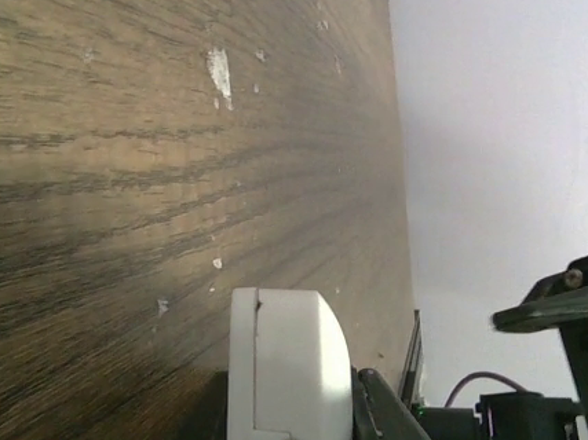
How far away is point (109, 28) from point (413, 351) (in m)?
0.650

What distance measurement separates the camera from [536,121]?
2.411 ft

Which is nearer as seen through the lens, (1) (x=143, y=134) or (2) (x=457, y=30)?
(1) (x=143, y=134)

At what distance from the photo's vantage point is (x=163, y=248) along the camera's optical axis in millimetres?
127

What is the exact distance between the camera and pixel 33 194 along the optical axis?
8.9cm

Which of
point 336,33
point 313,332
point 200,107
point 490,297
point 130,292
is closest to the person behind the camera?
point 313,332

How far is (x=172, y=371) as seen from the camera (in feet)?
0.420

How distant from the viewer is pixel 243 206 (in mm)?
178

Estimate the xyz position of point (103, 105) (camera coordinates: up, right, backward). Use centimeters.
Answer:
(2.3, -3.9, -10.9)

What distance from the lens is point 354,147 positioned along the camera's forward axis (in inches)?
15.48

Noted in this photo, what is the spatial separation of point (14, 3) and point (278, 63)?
0.149m

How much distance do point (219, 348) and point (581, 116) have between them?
0.721 m

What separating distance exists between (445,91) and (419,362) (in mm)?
383

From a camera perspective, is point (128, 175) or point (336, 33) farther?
point (336, 33)

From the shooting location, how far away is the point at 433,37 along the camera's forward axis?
75.7 cm

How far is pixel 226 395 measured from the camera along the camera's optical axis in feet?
0.274

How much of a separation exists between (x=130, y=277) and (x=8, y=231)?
0.034 m

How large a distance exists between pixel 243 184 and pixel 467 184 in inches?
25.43

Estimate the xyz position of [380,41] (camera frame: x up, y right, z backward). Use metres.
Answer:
(0.202, 0.098, -0.607)

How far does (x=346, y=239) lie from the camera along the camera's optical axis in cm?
34.0

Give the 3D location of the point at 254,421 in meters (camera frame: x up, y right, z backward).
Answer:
(-0.028, -0.006, -0.075)

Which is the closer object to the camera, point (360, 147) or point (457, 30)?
point (360, 147)

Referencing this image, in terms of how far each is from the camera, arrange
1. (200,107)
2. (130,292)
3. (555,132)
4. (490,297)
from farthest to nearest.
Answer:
1. (490,297)
2. (555,132)
3. (200,107)
4. (130,292)
